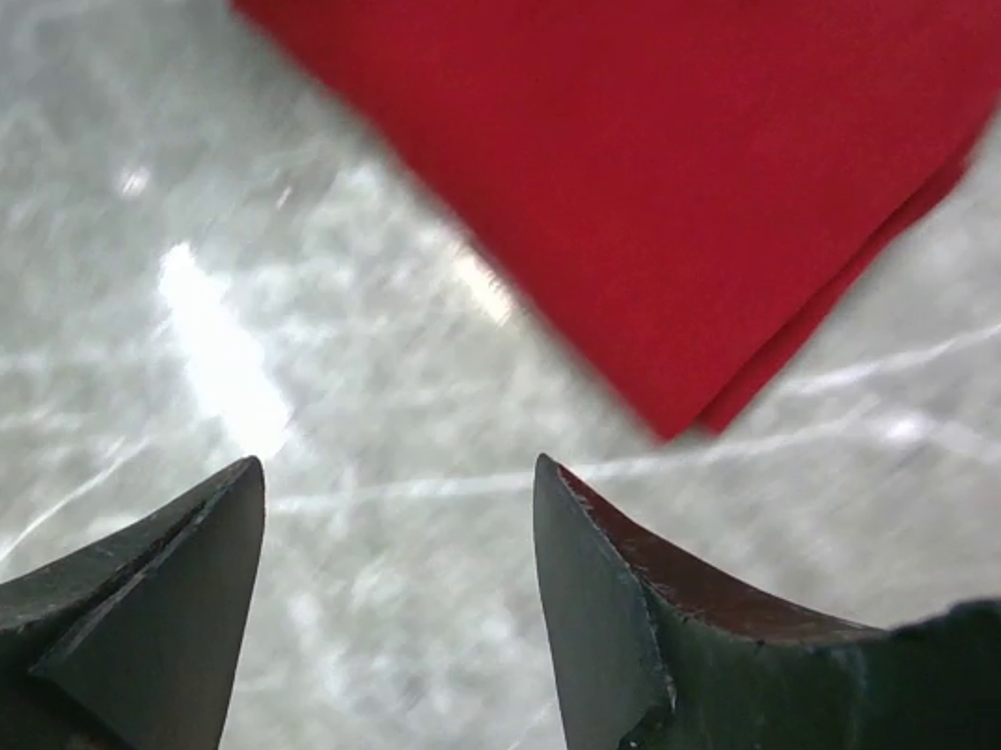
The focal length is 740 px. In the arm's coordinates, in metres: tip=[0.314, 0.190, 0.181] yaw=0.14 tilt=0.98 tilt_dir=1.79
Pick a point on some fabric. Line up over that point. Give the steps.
Fabric: pixel (681, 137)
Spot straight below the gripper: (458, 469)
Offset right in the image ≈ 0.096 m
Offset up in the image ≈ 0.140 m
Image right, in the arm's axes = (cos(yaw), sin(yaw)) = (cos(0.14), sin(0.14)) = (0.990, 0.140)
Image up, in the arm's axes = (-sin(yaw), cos(yaw)) = (-0.140, 0.990)
Move = offset right · image right + offset up · image up = 0.096 · (0.990, 0.140) + 0.140 · (-0.140, 0.990) = (0.075, 0.152) m
Goal = tip + move = (0.314, 0.190) + (0.075, 0.152) = (0.389, 0.342) m
Length of the move = √(0.075² + 0.152²) = 0.169 m
Lined up before moving (within 0.02 m)? 0.169 ≥ 0.02, so no
